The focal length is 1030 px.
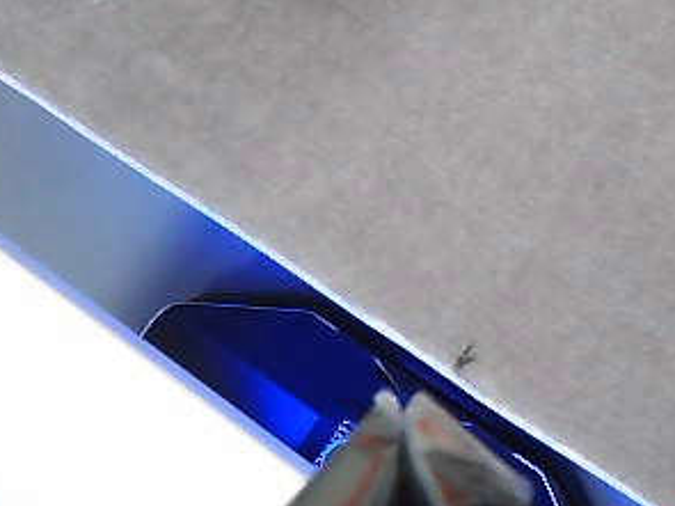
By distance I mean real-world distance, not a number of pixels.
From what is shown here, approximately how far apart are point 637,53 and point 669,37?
1.1 centimetres

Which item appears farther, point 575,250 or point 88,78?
point 88,78

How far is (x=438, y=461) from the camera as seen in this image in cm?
11.2

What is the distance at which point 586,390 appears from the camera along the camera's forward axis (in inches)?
12.41

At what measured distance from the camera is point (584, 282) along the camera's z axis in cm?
32.0

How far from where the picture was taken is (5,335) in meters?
0.369

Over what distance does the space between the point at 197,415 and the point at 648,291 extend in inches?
5.98

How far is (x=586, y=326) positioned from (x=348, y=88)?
113mm

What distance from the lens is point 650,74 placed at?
32.4cm

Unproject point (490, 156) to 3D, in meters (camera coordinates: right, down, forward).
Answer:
(0.050, -0.032, 0.334)

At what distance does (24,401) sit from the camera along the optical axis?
0.363 m

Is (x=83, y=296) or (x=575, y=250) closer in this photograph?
(x=575, y=250)

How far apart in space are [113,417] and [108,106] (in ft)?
0.359

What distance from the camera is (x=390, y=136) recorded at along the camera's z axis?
1.130ft

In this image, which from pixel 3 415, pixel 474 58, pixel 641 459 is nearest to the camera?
pixel 641 459

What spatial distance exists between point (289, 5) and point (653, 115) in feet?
0.430

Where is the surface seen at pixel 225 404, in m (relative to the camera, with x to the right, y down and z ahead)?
(-0.038, 0.051, 0.352)

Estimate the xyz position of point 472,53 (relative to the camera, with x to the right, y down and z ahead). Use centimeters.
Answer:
(4.5, -6.7, 34.1)

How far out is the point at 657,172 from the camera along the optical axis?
1.046ft

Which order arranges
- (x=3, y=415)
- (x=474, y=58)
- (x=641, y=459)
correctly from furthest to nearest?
(x=3, y=415) > (x=474, y=58) > (x=641, y=459)

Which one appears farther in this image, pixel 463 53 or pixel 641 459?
pixel 463 53

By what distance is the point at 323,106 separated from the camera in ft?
1.156
